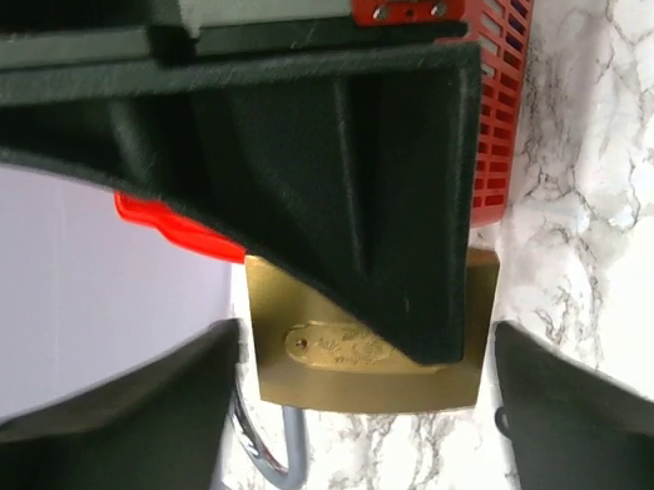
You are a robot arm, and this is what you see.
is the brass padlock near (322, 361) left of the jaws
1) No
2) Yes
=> 2
